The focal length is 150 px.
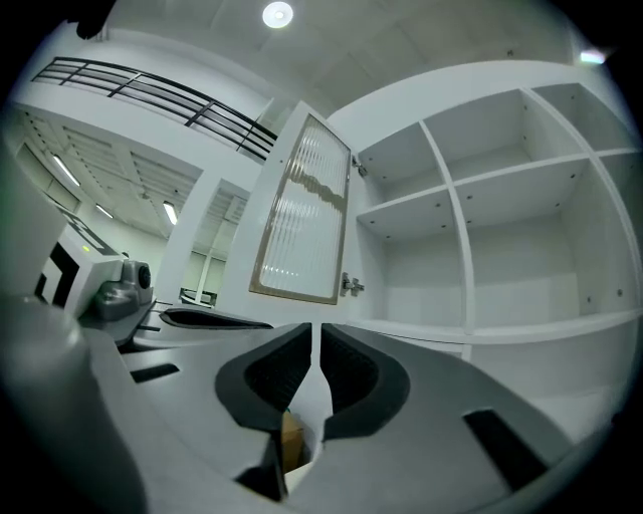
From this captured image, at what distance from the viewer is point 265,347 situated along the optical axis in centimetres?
6.9

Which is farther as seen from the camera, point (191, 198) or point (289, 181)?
point (191, 198)

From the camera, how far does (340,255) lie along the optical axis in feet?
1.295

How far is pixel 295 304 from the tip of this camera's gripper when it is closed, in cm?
19.5

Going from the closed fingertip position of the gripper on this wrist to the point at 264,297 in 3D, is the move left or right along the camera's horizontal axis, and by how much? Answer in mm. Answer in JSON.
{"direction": "left", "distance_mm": 89}

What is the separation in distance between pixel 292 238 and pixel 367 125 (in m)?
1.150

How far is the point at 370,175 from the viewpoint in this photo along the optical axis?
60.0 centimetres

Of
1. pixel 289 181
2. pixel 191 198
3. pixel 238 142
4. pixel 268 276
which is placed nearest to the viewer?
pixel 268 276

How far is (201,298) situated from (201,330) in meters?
6.590

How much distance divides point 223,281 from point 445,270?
58.9cm

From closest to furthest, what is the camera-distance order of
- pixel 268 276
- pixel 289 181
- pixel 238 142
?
pixel 268 276 < pixel 289 181 < pixel 238 142

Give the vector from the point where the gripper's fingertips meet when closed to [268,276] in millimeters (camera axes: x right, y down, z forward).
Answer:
(-84, -9, 157)

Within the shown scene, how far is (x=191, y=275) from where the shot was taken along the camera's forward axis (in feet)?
14.972

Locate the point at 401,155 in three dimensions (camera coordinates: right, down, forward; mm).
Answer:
(328, -389, 504)

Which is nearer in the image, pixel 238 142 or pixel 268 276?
pixel 268 276

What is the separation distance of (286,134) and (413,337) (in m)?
0.540

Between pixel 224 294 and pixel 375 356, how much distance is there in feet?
0.739

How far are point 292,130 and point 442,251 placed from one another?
594 mm

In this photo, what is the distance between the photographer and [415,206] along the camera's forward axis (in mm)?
354

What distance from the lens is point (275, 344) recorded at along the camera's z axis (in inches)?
2.93

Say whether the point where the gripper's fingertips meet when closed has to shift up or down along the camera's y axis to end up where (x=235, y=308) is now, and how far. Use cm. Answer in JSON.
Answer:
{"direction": "down", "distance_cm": 3.6}

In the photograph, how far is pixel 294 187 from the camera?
32.8 cm

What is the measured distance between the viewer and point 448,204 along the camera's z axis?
31.0cm

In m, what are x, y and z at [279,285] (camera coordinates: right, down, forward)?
(-0.074, 0.062, 0.276)

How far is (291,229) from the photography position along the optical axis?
0.309 m

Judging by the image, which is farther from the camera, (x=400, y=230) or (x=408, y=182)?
(x=408, y=182)

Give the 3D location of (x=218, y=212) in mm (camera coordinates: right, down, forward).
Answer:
(-1702, -677, 2258)
